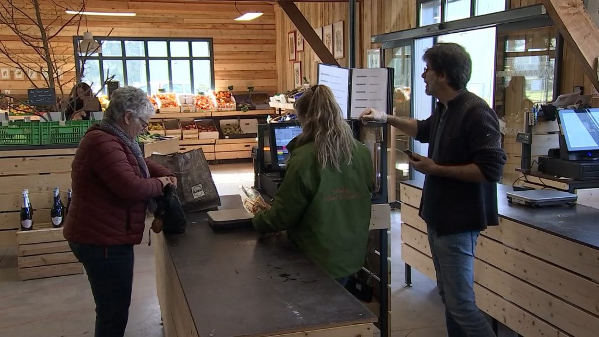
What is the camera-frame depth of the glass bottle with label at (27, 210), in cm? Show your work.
Edge pixels: (25, 189), (27, 230)
Physical span across the view: about 35.2 cm
Span in pixels = sqrt((27 - 25)^2 + (230 - 189)^2) = 41 px
Focal length: about 510 px
Distance from the camera = focal length * physical span / span in pixels = 510 * 35.2 / 41 = 437.9 cm
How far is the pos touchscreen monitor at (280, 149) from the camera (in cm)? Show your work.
Edge pixels: (281, 121), (281, 171)
Physical span across the view: about 31.8 cm
Span in pixels = 171 - 121 = 50 px
Distance from the camera = focal length * physical span / span in pixels = 510 * 31.8 / 50 = 324.4 cm
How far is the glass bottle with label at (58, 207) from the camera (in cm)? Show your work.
Edge pixels: (58, 187), (56, 227)
Physical span across the view: about 35.1 cm
Span in pixels = sqrt((58 - 56)^2 + (227 - 187)^2) = 40 px
Distance from the camera = focal length * physical span / span in pixels = 510 * 35.1 / 40 = 447.5 cm
